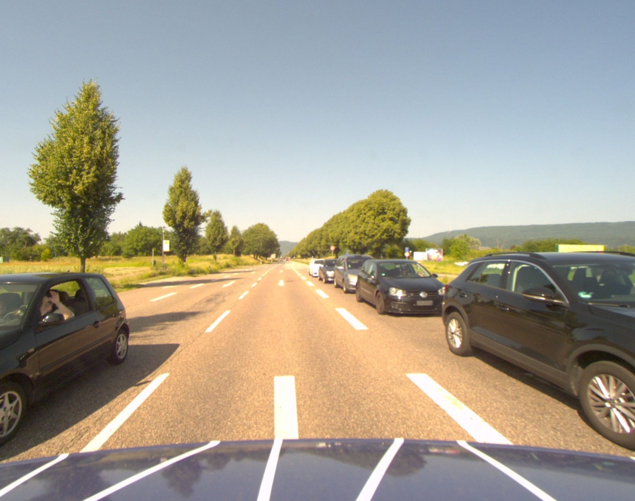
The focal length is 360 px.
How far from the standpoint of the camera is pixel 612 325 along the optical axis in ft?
11.3

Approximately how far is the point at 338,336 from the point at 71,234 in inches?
649

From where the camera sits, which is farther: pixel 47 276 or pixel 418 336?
pixel 47 276

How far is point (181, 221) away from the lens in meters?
36.1

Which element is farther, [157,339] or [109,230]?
[109,230]

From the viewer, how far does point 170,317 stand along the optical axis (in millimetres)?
9904

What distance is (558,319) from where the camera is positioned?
363cm

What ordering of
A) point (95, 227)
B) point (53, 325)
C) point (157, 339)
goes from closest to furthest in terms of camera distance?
point (53, 325)
point (157, 339)
point (95, 227)

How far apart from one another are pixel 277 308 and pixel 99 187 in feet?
41.4

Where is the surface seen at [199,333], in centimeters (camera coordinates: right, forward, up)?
(-268, 775, -187)

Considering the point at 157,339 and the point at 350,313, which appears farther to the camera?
the point at 350,313

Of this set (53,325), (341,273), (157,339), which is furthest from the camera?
(341,273)

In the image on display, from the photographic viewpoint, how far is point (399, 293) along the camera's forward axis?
9119 mm

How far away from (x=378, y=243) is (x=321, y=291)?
62162mm

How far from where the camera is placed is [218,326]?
8.62 metres

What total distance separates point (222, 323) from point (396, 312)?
440 centimetres

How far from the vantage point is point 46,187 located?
54.5 feet

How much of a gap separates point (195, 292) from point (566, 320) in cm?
1633

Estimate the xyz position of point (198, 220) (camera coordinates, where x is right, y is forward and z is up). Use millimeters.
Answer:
(-12922, 37436, 3264)

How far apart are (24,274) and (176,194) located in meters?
17.9

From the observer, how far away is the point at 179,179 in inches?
1452

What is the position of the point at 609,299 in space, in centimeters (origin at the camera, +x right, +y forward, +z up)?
(341, 462, -59)

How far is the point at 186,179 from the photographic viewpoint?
3746cm
